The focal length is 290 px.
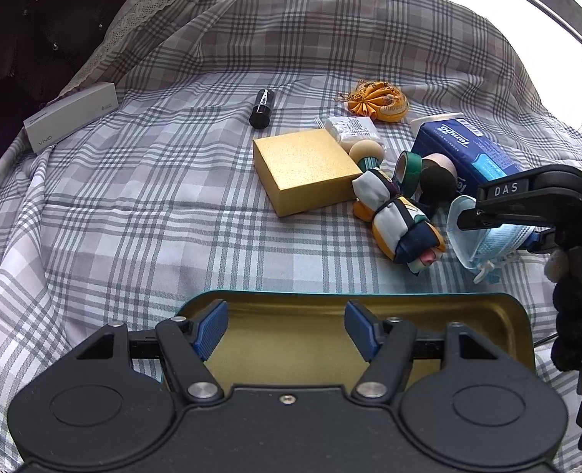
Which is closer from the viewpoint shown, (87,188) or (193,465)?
(193,465)

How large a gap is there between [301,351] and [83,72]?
23.56 inches

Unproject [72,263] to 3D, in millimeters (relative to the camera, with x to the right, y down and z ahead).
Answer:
(-225, 27, 232)

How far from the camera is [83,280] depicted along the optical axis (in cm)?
22.5

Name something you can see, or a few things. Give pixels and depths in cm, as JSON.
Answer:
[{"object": "tin", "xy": [508, 315], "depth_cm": 21.1}]

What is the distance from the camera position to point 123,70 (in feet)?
1.420

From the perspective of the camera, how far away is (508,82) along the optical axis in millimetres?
438

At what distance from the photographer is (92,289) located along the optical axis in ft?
0.731

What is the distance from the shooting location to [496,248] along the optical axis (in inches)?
7.66

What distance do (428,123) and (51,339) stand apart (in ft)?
1.416

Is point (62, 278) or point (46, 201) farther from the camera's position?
point (46, 201)

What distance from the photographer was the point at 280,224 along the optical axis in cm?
26.8

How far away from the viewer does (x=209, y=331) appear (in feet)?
0.349

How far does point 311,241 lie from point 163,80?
1.479ft

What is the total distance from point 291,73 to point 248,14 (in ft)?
0.505

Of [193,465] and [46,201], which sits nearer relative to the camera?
[193,465]

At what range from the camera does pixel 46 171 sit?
0.999 ft

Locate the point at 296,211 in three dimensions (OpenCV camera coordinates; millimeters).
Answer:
(5, -24, 271)
